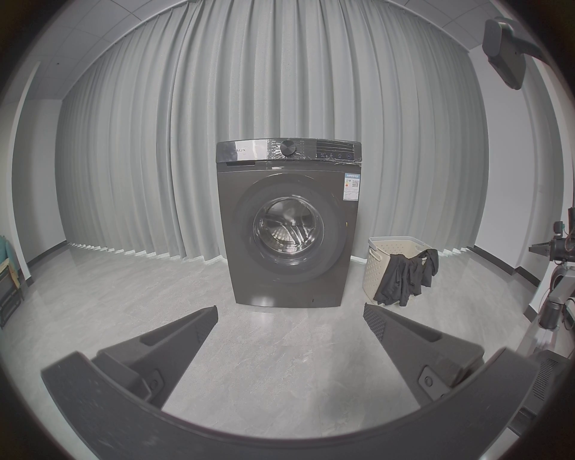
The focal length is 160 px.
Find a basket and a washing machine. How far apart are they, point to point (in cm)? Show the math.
Basket: at (406, 243), depth ≈ 90.2 cm
Washing machine: at (290, 194), depth ≈ 58.5 cm
Gap across the image ≈ 83.0 cm
Depth gap = 90.2 − 58.5 = 31.7 cm
Straight-line distance = √(gap across the image² + depth gap²) = √(83.0² + 31.7²) = 88.8 cm
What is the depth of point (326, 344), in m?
0.59
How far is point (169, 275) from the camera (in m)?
1.04
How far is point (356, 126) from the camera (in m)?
0.95
